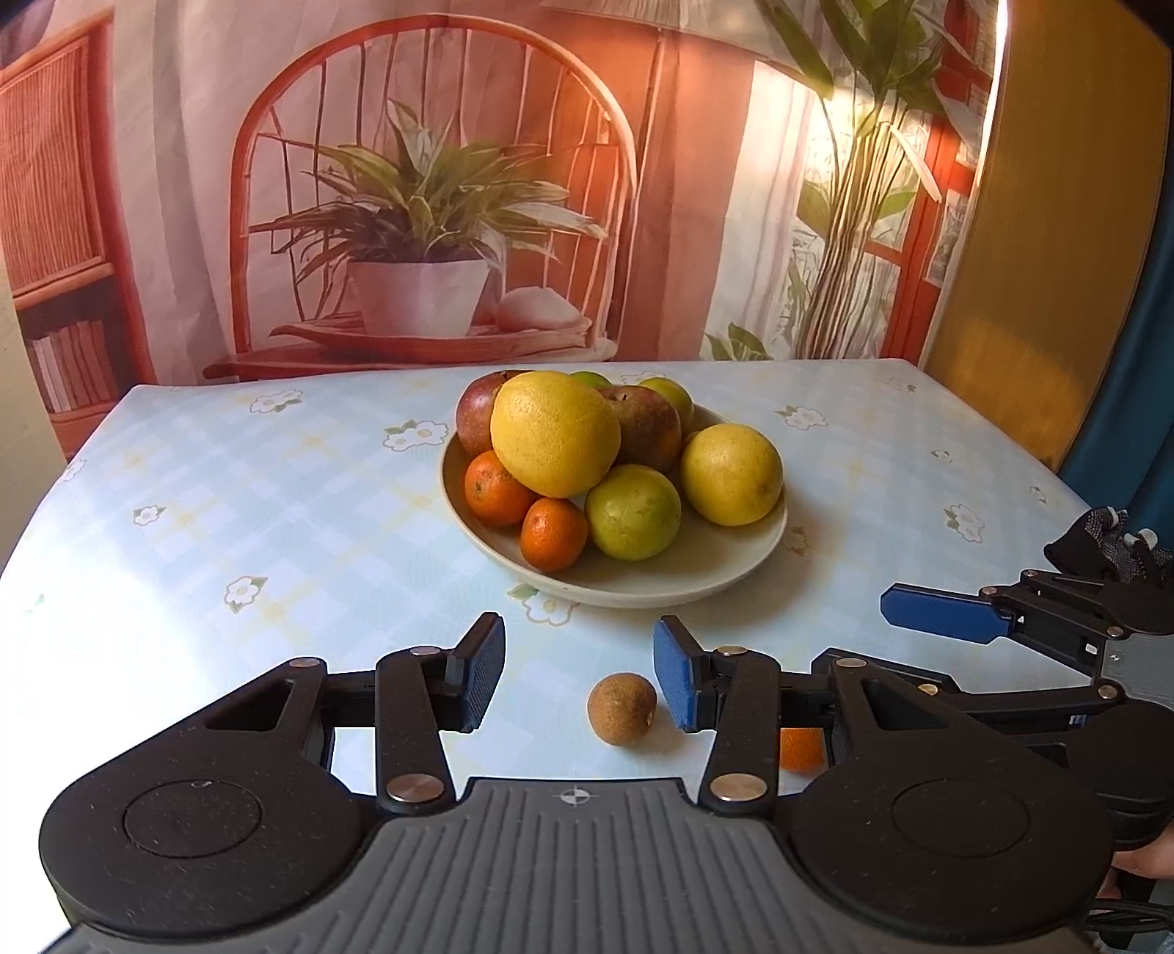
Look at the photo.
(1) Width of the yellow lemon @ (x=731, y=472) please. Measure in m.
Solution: 0.052m
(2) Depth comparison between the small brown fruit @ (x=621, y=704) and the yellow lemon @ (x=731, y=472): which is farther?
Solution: the yellow lemon
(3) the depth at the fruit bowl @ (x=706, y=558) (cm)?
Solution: 26.0cm
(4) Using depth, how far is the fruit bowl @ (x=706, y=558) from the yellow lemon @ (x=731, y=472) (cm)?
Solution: 4.3cm
